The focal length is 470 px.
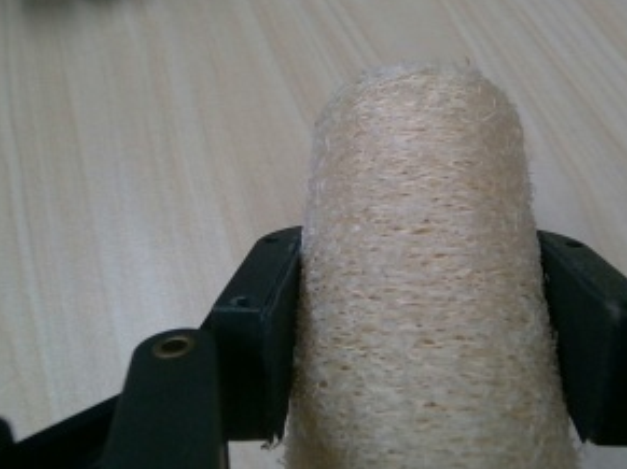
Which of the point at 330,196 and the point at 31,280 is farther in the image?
the point at 31,280

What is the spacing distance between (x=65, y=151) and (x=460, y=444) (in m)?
0.18

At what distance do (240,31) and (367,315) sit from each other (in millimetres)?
171

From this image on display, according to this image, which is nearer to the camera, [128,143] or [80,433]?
[80,433]

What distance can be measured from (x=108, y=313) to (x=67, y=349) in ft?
0.05

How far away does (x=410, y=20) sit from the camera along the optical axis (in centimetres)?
19.2

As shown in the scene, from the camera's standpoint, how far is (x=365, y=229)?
7.2 cm

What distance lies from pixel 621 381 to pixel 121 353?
13.6 cm

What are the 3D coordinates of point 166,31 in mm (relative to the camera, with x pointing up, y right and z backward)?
(88, -62, -208)

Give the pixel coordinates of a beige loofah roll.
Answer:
(429, 293)

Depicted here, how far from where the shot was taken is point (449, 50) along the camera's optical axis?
18.3 cm

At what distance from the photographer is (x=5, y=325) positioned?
16.1 centimetres

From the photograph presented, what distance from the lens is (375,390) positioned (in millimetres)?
63

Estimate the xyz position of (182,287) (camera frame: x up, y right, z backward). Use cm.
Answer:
(-1.7, -4.2, -15.7)

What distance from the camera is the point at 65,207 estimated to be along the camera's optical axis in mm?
177

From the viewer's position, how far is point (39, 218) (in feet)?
0.58

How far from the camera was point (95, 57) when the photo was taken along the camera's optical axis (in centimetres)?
20.7

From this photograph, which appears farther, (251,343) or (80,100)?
(80,100)
